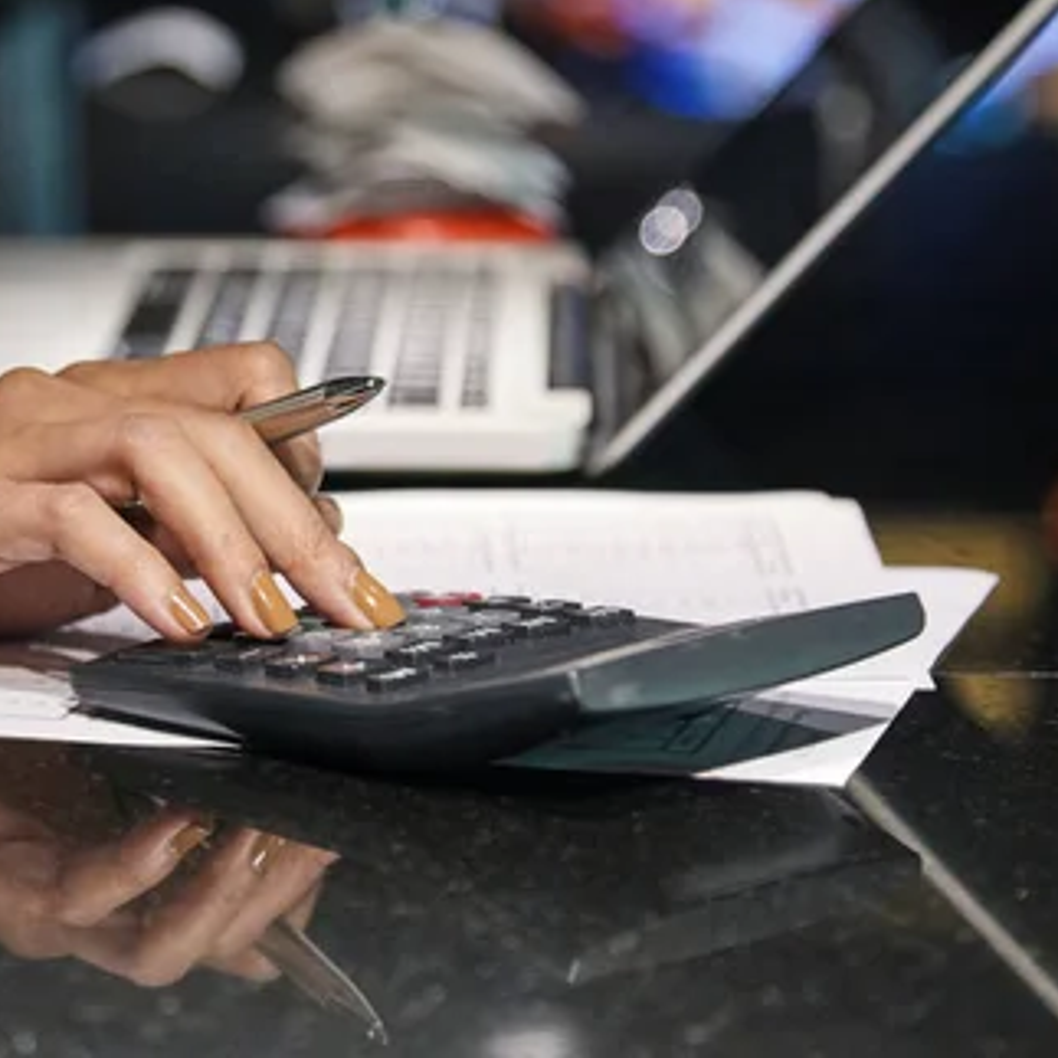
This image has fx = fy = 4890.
camera proximity the laptop keyboard vs the black calculator seen at (466, 679) ... black calculator
range to the pen seen at (302, 411) (mm) ... 943
est. distance the pen seen at (302, 411) to the black calculator seen at (466, 679) (mm) ... 97
